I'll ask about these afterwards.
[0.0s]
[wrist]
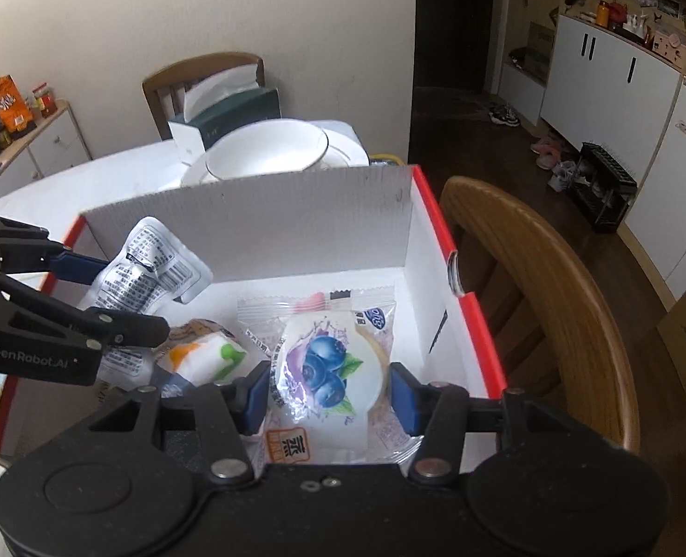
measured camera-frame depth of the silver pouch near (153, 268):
19.3 centimeters
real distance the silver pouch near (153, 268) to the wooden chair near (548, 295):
34.0 centimeters
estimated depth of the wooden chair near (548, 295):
30.0 centimeters
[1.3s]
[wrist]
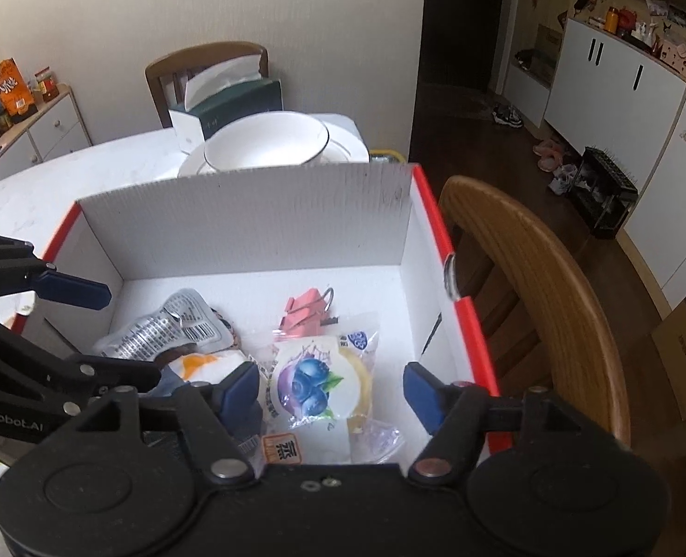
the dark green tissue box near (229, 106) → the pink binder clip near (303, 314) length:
32.0 centimeters
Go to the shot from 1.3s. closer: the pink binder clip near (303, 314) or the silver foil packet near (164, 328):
the silver foil packet
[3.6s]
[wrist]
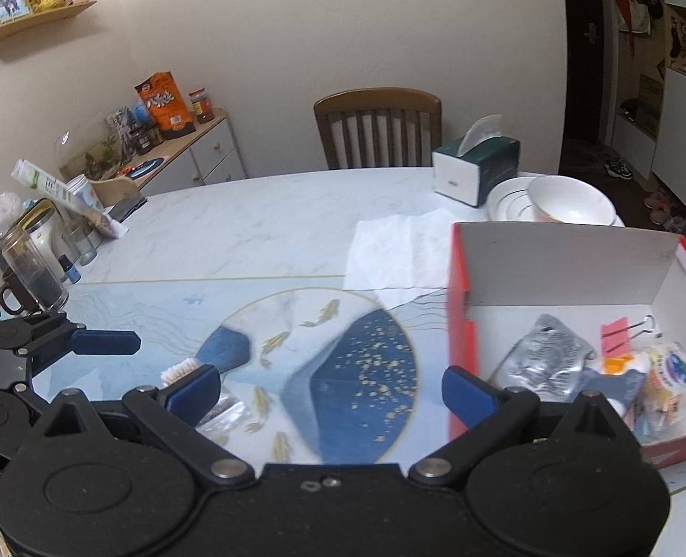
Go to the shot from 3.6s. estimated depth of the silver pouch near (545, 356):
23.9 centimeters
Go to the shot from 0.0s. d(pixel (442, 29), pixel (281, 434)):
291.4 centimeters
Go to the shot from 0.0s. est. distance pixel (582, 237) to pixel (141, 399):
185.2 centimeters
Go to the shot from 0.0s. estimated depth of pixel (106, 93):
90.9 centimeters
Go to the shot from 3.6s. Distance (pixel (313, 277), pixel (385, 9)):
99.9 centimeters
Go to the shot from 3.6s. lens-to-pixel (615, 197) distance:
173.1 centimeters
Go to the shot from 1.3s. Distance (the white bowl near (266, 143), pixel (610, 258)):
176.9 centimeters
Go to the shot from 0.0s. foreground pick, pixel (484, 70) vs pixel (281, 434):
pixel (281, 434)
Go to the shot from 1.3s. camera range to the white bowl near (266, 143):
32.5 centimeters
